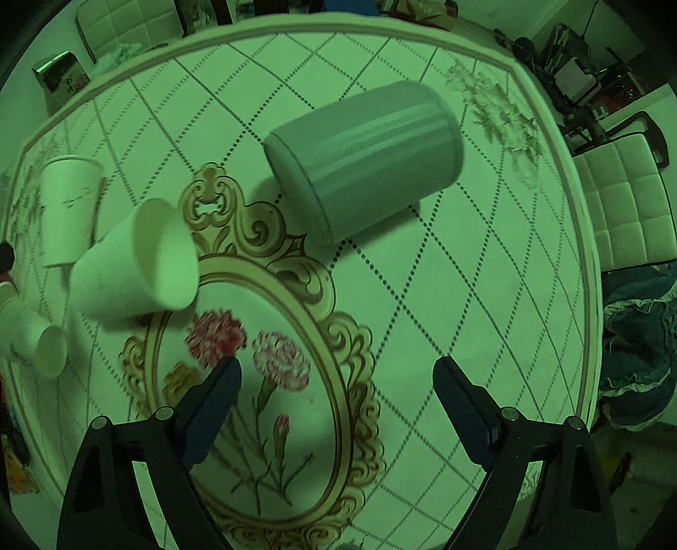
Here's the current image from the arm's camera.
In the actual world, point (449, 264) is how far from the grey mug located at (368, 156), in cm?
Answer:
11.8
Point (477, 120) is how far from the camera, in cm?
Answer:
20.7
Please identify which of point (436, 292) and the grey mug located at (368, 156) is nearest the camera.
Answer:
grey mug located at (368, 156)
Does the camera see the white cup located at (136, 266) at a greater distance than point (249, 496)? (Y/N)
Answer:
N
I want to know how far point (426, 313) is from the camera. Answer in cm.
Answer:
18.9
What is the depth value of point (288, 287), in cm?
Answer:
17.8
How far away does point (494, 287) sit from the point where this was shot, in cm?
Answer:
19.8
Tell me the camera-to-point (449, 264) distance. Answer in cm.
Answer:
19.3
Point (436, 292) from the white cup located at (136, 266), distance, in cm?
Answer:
19.8
